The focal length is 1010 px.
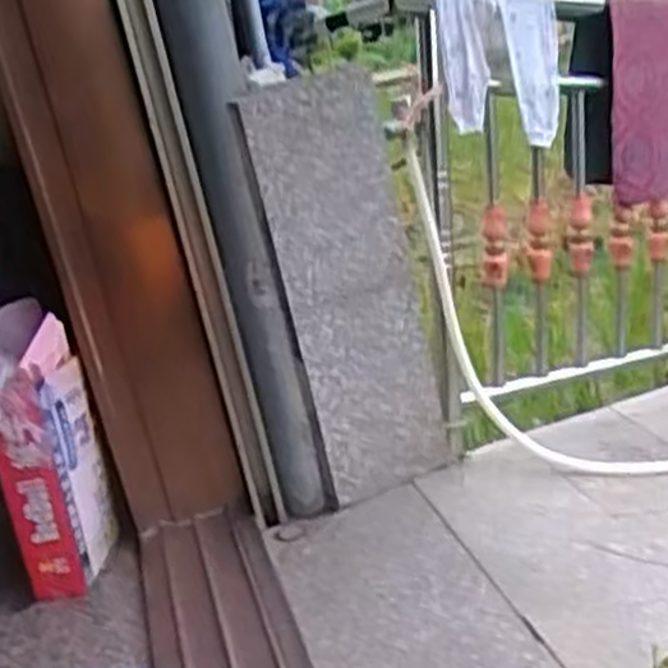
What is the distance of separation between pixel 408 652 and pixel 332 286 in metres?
0.609

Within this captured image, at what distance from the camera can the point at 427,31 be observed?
5.437ft

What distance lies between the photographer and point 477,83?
168.6 centimetres

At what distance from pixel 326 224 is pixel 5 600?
79.6 cm

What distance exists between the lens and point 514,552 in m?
1.418

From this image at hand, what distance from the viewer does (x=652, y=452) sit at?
174.2 centimetres

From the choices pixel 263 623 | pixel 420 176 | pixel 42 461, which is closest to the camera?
pixel 263 623

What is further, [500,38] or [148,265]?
[500,38]

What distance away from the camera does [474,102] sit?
167.1 centimetres

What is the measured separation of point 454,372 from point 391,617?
0.533 metres

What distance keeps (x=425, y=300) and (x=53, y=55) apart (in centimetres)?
70.1

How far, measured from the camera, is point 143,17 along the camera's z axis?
151.6cm

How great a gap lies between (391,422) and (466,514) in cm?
23.0

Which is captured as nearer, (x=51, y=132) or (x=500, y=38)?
(x=51, y=132)

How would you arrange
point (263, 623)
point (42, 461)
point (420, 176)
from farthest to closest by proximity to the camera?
1. point (420, 176)
2. point (42, 461)
3. point (263, 623)

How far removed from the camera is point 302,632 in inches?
52.28

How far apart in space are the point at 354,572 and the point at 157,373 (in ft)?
1.572

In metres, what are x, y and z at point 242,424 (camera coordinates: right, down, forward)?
(-0.152, 0.150, 1.653)

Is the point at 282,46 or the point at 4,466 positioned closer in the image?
the point at 4,466

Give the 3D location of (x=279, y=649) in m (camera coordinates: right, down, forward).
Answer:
(-0.071, 0.410, 1.279)

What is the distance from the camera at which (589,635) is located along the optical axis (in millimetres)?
1199

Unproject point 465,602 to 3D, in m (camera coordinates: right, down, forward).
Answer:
(0.176, 0.358, 1.318)

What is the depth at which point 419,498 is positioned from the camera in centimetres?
162.3
